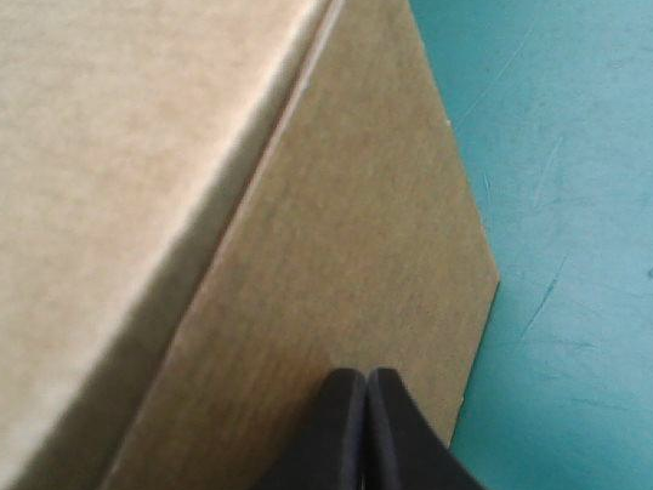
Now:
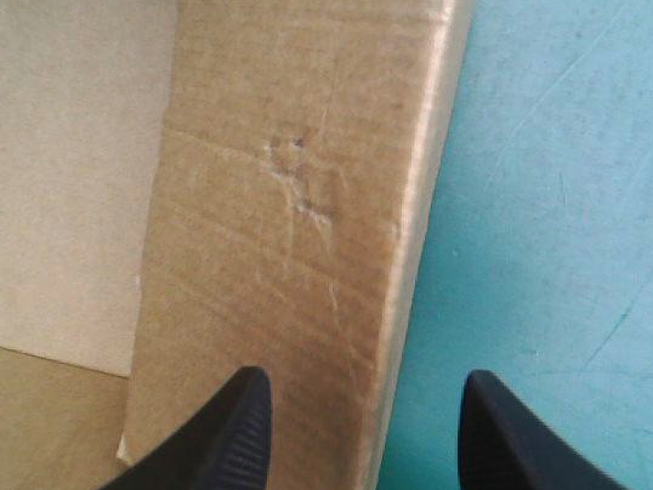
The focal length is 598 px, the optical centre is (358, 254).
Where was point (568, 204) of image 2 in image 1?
[492, 196]
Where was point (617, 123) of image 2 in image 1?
[525, 128]
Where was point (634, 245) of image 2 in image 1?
[552, 225]
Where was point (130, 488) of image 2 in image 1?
on the gripper
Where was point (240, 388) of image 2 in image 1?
on the gripper
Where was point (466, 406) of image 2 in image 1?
on the gripper
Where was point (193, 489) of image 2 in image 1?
on the gripper
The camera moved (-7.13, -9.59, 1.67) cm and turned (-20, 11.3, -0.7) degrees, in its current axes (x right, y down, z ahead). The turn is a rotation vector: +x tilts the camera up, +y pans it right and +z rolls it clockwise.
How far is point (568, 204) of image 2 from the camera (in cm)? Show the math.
Match in image 1: (492, 196)
Lens distortion: small
Without the rotation = (492, 196) rotated by (20, -11.3, 0.7) degrees = (380, -27)
Shift in y = -27 − 204 = -231 px
Pixels from centre = -27 − 254 = -281 px
Depth = (focal length × move down − pixels from centre × move ahead) / shift = (598 × (-9.59) − (-281) × 1.67) / (-231) = (-5734.82 − (-469.27)) / (-231) = -5265.55 / (-231) = 22.8 cm
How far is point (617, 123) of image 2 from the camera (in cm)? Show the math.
Match in image 1: (525, 128)
Lens distortion: small
Without the rotation = (525, 128) rotated by (20, -11.3, 0.7) degrees = (420, -107)
Shift in y = -107 − 123 = -230 px
Pixels from centre = -107 − 254 = -361 px
Depth = (focal length × move down − pixels from centre × move ahead) / shift = (598 × (-9.59) − (-361) × 1.67) / (-230) = (-5734.82 − (-602.87)) / (-230) = -5131.95 / (-230) = 22.3 cm
